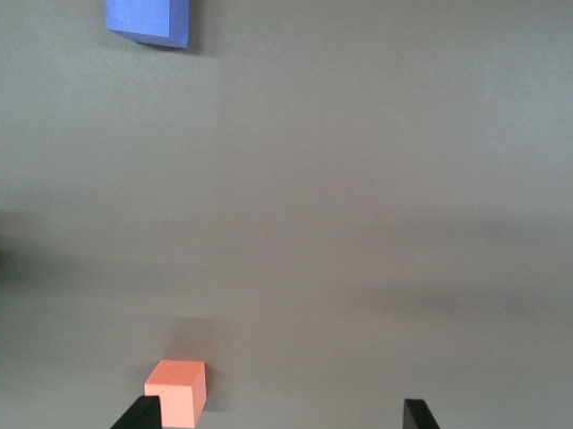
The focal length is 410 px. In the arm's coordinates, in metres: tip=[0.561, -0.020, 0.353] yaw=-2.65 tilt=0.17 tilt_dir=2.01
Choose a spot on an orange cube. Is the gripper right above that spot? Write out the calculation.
Orange cube: at (175, 391)
Going straight down, the gripper lands at: (303, 224)
Gap right in the picture ≈ -0.162 m
Gap up in the picture ≈ -0.201 m
Picture right, in the arm's axes = (cos(yaw), sin(yaw)) = (cos(-2.65), sin(-2.65)) = (-0.882, -0.472)
Picture up, in the arm's axes = (-sin(yaw), cos(yaw)) = (0.472, -0.882)
Move = gap right × picture right + gap up × picture up = -0.162 × (-0.882, -0.472) + (-0.201) × (0.472, -0.882) = (0.048, 0.254) m
Target = tip + move = (0.561, -0.020) + (0.048, 0.254) = (0.609, 0.234) m
Distance to move = √(0.048² + 0.254²) = 0.258 m
Lined up (within 0.02 m)? 0.258 ≥ 0.02, so no
